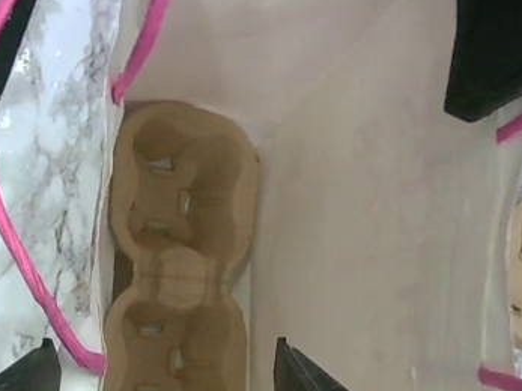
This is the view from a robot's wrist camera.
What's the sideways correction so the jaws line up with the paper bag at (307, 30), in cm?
right by 6.2
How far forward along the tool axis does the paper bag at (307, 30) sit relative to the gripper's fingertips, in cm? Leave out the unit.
18.4
